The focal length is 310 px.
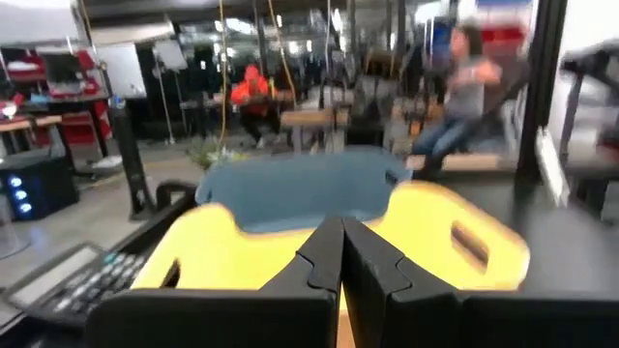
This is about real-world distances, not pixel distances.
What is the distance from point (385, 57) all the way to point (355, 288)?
1.681 feet

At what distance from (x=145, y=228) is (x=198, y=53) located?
4526mm

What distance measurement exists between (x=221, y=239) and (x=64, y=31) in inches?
203.05

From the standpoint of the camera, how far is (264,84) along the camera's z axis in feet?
13.129

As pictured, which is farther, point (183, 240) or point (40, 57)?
point (40, 57)

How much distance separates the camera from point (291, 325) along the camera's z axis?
0.036 m

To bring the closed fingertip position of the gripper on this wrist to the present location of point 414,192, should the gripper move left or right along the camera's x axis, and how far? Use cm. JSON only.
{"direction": "right", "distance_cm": 11.4}

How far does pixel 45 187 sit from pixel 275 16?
3.396 meters

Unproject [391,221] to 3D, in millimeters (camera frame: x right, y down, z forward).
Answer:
(98, 55, 389)

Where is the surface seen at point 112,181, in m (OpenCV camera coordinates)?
(-2.864, 0.049, 4.459)

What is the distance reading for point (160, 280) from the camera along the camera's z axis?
236 mm

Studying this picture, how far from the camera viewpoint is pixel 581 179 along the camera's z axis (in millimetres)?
709

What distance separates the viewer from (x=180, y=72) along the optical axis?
451.2cm

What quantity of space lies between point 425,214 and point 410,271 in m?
0.322

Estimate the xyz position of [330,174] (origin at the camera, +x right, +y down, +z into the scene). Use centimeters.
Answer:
(3.6, -0.7, 62.3)

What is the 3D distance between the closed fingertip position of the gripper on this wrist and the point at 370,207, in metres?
0.532

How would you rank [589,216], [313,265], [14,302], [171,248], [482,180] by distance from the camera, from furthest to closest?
[482,180] → [589,216] → [14,302] → [171,248] → [313,265]

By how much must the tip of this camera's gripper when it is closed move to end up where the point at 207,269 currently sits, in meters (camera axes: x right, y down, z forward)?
(-0.120, 0.076, 0.216)

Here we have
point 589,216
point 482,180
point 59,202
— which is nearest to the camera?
point 589,216

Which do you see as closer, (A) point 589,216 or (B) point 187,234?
(B) point 187,234

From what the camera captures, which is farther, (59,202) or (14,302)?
(59,202)

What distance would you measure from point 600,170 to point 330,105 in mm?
645

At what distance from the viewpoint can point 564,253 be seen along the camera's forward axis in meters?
0.454

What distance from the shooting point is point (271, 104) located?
13.318 ft

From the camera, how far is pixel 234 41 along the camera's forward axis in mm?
4321

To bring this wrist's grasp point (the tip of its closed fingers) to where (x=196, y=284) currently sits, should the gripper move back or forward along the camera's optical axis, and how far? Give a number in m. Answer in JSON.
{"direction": "forward", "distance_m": 0.190}

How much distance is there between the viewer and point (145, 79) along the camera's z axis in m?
4.494
